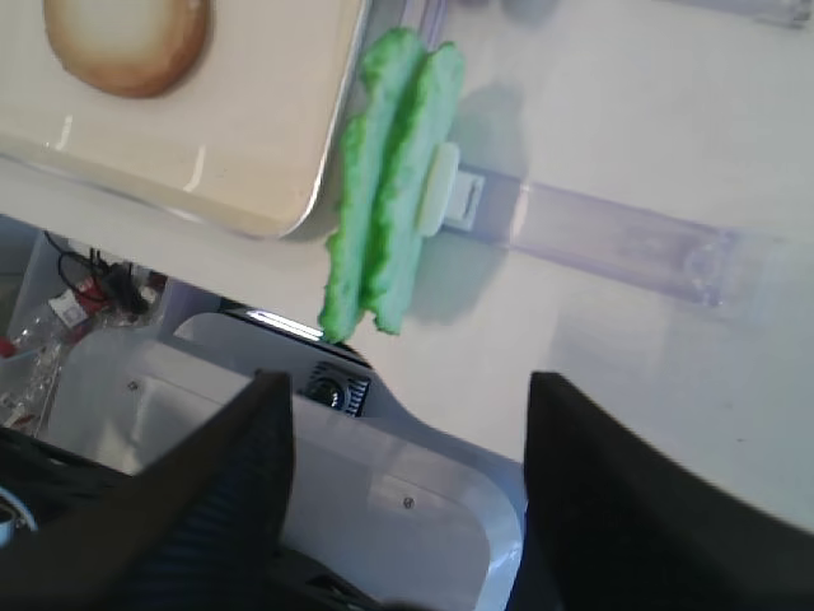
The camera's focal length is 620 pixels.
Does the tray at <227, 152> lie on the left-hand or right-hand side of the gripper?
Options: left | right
left
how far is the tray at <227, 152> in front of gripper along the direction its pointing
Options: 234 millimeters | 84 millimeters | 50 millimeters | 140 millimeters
234 millimeters
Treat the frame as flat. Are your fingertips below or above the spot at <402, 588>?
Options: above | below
above
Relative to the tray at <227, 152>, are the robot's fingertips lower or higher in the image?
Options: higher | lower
lower
